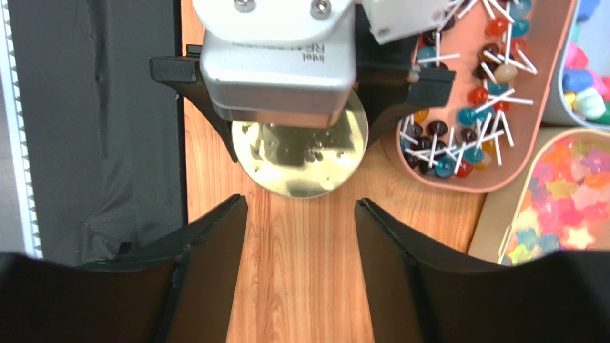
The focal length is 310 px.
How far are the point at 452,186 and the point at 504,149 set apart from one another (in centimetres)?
5.8

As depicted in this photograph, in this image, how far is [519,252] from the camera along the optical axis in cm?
26.6

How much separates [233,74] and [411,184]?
0.22 m

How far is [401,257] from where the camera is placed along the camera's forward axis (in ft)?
0.26

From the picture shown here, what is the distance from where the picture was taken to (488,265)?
0.07 meters

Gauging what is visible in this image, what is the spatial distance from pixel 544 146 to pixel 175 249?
25.4 centimetres

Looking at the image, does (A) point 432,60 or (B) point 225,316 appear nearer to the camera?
(B) point 225,316

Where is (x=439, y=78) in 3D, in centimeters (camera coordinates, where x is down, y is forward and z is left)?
(-4.2, 13.9, -6.3)

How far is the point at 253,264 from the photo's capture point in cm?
27.0

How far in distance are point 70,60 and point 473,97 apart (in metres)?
0.31

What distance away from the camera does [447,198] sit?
26.9 centimetres

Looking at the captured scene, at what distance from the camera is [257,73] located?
0.08 metres

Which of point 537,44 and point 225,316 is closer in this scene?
point 225,316

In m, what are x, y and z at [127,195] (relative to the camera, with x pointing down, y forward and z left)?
(0.020, 0.251, 0.142)

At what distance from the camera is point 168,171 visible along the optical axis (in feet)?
0.82

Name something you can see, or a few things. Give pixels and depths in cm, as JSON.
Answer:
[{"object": "gold lid", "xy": [300, 167], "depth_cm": 18.6}]

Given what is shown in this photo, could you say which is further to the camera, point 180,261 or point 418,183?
point 418,183

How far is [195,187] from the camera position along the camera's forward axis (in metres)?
0.26
